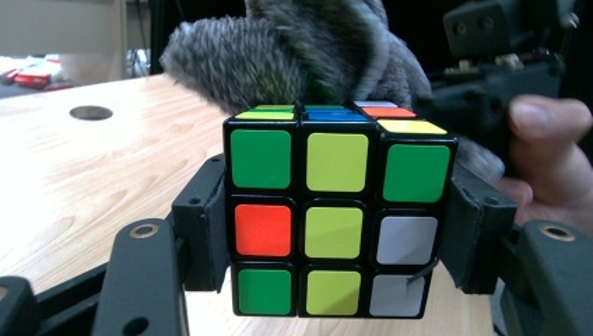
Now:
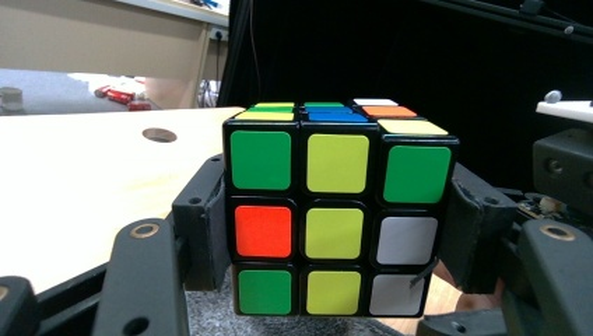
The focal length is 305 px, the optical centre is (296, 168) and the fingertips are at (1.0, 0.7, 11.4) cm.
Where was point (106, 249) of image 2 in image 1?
[61, 240]
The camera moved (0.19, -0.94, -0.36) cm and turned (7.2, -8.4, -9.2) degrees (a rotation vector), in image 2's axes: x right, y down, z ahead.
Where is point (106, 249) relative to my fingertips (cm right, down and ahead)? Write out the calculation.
Same point in image 1: (61, 240)
Lens distortion: small
Corrected for the turn = (61, 240) rotated by (-7.2, 8.4, 9.2) degrees = (109, 240)
Disparity in y = 240 - 249 = -9 px, too small to triangulate
Estimated depth ≈ 25.3 cm
Right of the camera ≈ -15.9 cm
Down from the camera ≈ 6.8 cm
Offset = (right, down, depth) - fingertips = (-15.9, 6.8, 25.3) - (1.0, 0.7, 11.4) = (-16.9, 6.1, 13.9) cm
Would closing now pinch that exact spot? no
